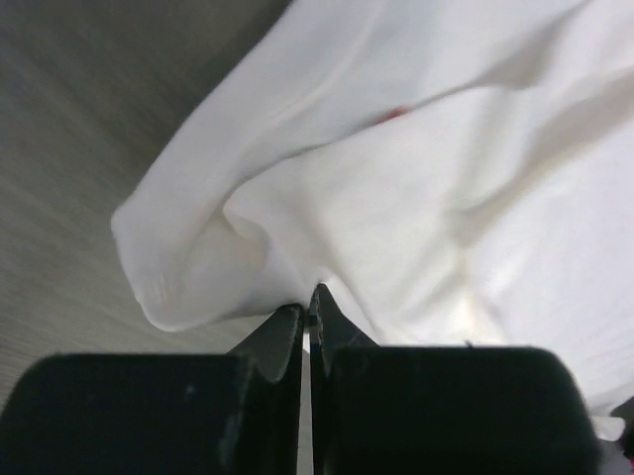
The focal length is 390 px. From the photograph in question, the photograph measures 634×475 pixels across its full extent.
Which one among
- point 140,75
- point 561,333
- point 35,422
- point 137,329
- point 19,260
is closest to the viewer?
point 35,422

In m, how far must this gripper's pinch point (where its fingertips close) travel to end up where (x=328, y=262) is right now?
0.072

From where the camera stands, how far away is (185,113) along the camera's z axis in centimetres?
15.5

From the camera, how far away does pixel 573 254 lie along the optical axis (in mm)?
293

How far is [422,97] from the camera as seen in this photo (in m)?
0.183

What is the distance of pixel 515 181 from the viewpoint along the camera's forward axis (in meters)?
0.230

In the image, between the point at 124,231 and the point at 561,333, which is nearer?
the point at 124,231

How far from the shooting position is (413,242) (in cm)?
23.6

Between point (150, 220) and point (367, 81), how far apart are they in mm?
113

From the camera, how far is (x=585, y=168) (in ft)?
0.791

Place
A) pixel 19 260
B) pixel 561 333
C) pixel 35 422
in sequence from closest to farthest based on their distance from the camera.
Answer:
pixel 35 422, pixel 19 260, pixel 561 333

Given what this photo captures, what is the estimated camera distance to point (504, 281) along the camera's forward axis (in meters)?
0.278

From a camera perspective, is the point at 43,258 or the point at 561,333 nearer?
the point at 43,258

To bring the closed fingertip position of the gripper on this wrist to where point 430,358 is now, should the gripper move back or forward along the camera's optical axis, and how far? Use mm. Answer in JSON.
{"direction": "back", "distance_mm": 116}

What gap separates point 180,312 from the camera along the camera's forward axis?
19.4 centimetres

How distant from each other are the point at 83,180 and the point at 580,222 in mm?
303

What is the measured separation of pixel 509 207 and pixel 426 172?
0.071 meters

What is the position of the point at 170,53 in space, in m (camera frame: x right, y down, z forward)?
(-0.054, -0.069, 0.143)

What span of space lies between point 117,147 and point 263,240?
0.247 ft

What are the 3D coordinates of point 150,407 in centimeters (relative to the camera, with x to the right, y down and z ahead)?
(-1.3, 1.3, 3.0)

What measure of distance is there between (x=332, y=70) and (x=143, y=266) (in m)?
0.122

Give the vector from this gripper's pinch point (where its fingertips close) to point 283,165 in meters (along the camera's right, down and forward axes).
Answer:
(-0.013, -0.053, 0.033)

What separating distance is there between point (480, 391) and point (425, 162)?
18.6 centimetres

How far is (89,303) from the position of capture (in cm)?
18.7

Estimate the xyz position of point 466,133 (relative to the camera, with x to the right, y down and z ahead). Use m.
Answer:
(0.077, -0.055, 0.201)

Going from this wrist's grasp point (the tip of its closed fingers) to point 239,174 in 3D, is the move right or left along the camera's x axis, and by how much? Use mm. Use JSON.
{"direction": "left", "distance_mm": 32}

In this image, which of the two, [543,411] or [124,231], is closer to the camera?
[543,411]
